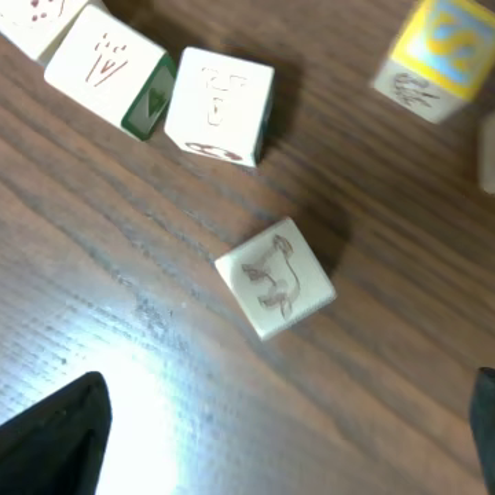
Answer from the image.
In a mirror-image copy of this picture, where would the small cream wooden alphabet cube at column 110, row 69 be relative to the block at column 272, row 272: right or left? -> right
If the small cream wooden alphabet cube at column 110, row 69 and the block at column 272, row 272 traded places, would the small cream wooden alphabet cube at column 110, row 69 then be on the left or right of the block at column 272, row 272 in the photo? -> right
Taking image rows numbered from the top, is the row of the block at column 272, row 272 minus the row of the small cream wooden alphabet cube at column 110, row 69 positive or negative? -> positive
